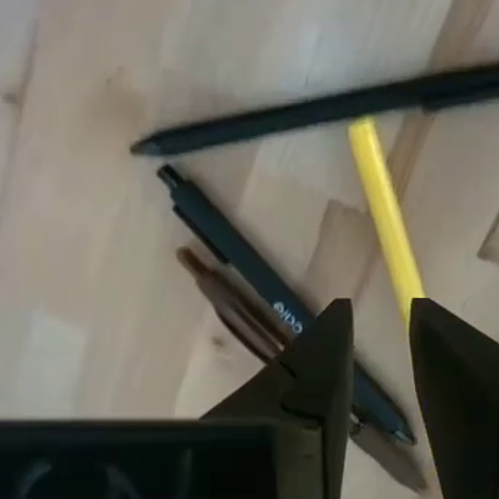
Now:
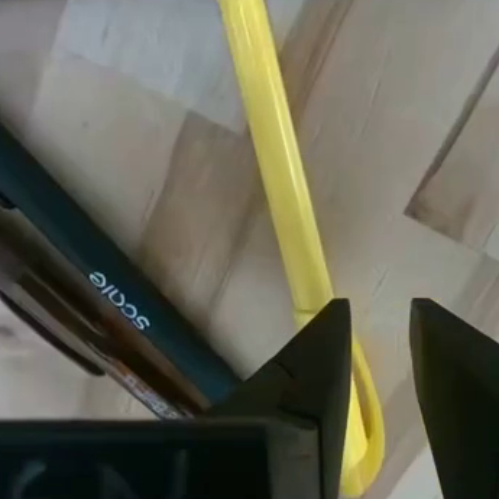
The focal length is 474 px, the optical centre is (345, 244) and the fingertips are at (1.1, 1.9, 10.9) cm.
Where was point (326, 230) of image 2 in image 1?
[423, 270]
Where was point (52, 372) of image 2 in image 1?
[246, 369]
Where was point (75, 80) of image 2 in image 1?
[264, 186]
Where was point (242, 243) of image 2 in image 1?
[366, 281]
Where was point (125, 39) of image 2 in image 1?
[292, 161]
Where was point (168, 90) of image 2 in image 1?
[317, 188]
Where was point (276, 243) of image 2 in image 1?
[390, 280]
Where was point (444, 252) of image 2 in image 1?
out of view
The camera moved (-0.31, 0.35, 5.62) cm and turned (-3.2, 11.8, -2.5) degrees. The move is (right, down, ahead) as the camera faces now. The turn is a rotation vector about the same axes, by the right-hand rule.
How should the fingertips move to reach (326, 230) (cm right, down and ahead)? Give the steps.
Same point in image 1: (423, 270)
Lens distortion: small
Without the rotation = (423, 270) rotated by (3.2, -11.8, 2.5) degrees = (324, 244)
Shift in y = 244 − 230 = 14 px
Pixels from centre = 244 − 244 = 0 px
Depth = (focal length × move down − pixels from centre × move ahead) ÷ shift = (474 × 0.35 − 0 × 5.62) ÷ 14 = (165.9 − 0) ÷ 14 = 165.9 ÷ 14 = 11.8 cm
Right of the camera = (x − centre x) × depth ÷ focal length = (326 − 345) × 11.8 ÷ 474 = -0.5 cm
Down from the camera = (y − centre y) × depth ÷ focal length = (230 − 244) × 11.8 ÷ 474 = -0.3 cm
From the fingertips = (right, down, depth) − fingertips = (-0.5, -0.3, 11.8) − (1.1, 1.9, 10.9) = (-1.6, -2.2, 0.9) cm
Would closing now pinch that exact spot? no
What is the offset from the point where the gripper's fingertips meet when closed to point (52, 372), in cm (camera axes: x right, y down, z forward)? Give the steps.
Same point in image 1: (246, 369)
Lens distortion: small
Without the rotation = (246, 369) rotated by (3.2, -11.8, 2.5) degrees = (135, 342)
Shift in x = 135 − 52 = 83 px
Pixels from centre = 135 − 345 = -210 px
Depth = (focal length × move right − pixels from centre × move ahead) ÷ shift = (474 × (-0.31) − (-210) × 5.62) ÷ 83 = (-146.94 − (-1180.2)) ÷ 83 = 1033.26 ÷ 83 = 12.4 cm
Right of the camera = (x − centre x) × depth ÷ focal length = (52 − 345) × 12.4 ÷ 474 = -7.7 cm
Down from the camera = (y − centre y) × depth ÷ focal length = (372 − 244) × 12.4 ÷ 474 = 3.3 cm
From the fingertips = (right, down, depth) − fingertips = (-7.7, 3.3, 12.4) − (1.1, 1.9, 10.9) = (-8.8, 1.4, 1.5) cm
Would closing now pinch that exact spot? no
